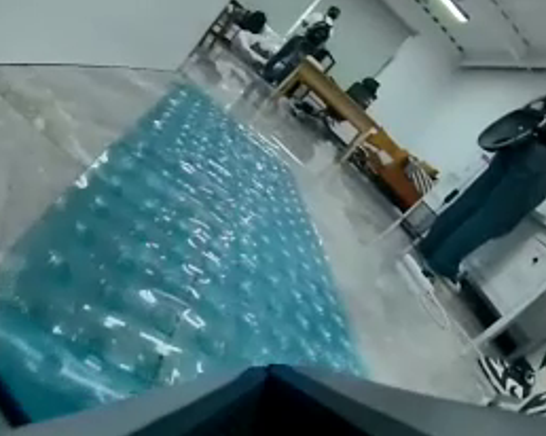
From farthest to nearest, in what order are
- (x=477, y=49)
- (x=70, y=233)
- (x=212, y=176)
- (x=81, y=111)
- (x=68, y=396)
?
(x=477, y=49)
(x=212, y=176)
(x=81, y=111)
(x=70, y=233)
(x=68, y=396)

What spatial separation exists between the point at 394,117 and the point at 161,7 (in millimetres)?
5586

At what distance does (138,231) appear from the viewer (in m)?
0.29

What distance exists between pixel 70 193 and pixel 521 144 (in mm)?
2152

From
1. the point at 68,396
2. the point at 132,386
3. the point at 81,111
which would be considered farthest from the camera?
the point at 81,111

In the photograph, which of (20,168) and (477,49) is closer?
(20,168)

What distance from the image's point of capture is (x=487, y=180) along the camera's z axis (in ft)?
5.91

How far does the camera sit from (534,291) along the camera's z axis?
1.62 meters

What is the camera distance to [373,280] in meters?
0.74

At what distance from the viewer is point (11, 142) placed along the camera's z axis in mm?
238

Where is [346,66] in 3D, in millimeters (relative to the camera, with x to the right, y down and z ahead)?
(1292, -2643, 5255)

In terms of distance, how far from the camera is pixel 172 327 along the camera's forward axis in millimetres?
238

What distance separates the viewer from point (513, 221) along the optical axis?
1705 mm

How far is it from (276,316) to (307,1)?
594.5 cm

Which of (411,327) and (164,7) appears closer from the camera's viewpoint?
(164,7)

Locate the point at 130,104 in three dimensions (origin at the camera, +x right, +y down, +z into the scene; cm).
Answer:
(-23.4, -18.7, 48.2)

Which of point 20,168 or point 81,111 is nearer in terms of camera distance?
point 20,168

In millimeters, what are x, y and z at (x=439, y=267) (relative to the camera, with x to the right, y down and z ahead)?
(1080, 323, 1959)

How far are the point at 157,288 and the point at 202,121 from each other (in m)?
0.52

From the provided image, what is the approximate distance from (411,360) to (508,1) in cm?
461.2

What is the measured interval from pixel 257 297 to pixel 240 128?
660 millimetres

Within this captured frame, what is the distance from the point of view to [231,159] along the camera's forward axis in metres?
0.64

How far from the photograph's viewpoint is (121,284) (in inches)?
9.07
